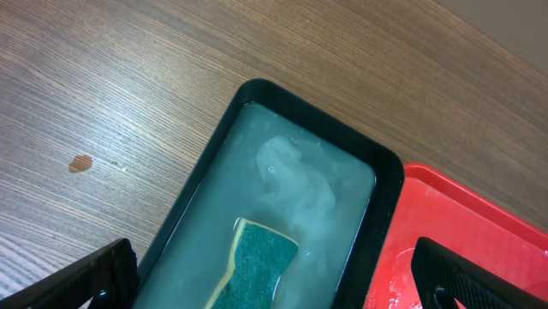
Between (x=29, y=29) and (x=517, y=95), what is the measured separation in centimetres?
60.8

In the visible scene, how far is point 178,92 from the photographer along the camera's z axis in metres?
0.29

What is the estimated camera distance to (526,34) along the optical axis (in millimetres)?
435

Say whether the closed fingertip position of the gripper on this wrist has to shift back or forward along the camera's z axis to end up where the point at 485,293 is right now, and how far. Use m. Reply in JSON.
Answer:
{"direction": "back", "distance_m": 0.032}

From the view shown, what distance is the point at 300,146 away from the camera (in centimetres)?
30.0

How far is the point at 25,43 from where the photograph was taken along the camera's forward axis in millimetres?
260

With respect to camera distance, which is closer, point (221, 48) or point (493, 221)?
point (221, 48)

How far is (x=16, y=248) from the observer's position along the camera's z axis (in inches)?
8.90

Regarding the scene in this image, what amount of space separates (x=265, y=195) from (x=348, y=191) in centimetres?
9.2

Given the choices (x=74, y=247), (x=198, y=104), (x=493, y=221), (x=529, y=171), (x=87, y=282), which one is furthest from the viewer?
(x=529, y=171)

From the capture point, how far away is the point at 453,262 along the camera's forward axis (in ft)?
0.25

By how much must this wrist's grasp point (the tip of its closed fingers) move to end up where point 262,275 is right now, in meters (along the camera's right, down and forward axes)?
(-0.009, 0.070, 0.144)

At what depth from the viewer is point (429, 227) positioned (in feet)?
1.04

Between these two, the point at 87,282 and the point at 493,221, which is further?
the point at 493,221

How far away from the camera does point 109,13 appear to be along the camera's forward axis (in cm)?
28.6

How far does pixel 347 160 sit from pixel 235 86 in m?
0.15

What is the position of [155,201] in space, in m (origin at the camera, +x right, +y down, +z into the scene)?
(-0.111, 0.043, 0.258)

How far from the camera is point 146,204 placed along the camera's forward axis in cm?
25.6

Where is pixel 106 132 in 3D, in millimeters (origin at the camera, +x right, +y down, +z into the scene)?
(-158, -21, 260)

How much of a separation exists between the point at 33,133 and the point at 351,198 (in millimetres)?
311

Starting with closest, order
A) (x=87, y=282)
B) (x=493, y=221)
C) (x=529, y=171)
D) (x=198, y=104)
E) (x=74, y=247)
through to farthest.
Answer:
(x=87, y=282), (x=74, y=247), (x=198, y=104), (x=493, y=221), (x=529, y=171)

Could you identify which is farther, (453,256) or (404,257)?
(404,257)

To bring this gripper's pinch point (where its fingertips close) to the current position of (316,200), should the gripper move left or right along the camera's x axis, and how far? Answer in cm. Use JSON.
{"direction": "right", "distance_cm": 4.5}

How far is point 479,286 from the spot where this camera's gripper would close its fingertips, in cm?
5.8

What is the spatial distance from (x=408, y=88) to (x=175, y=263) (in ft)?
1.10

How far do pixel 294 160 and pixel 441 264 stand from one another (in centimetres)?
22.0

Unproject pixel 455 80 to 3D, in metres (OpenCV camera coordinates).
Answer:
(0.251, -0.103, 0.381)
